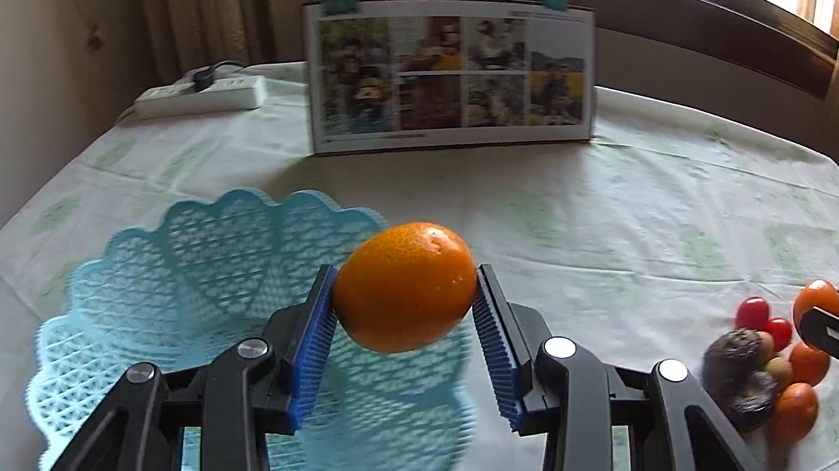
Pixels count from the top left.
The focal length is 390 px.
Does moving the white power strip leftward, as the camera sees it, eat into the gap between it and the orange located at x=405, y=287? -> no
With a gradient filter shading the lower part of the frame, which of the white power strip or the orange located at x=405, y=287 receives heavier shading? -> the orange
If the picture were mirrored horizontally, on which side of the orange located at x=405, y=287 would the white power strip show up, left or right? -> right
